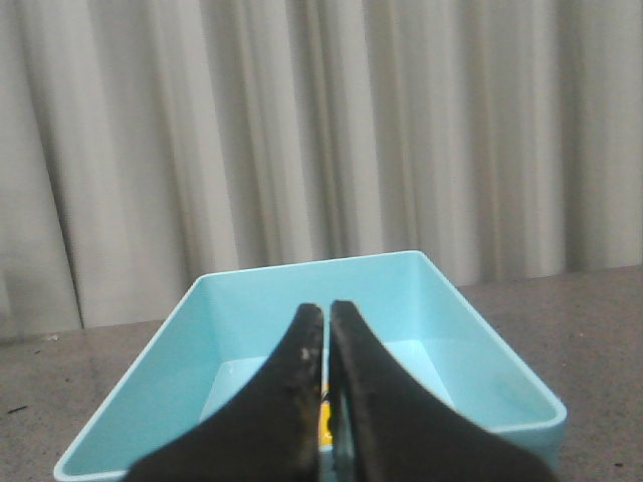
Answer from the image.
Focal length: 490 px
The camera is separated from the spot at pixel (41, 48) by 0.664 metres.
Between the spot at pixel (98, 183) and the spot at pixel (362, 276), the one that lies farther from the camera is the spot at pixel (98, 183).
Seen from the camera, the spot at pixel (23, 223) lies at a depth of 0.677 metres.
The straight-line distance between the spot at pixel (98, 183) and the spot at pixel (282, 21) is 0.331 metres.
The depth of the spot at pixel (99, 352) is 0.617 metres.
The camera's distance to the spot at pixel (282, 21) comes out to 0.655 metres.
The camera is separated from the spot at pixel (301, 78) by 0.674 metres.
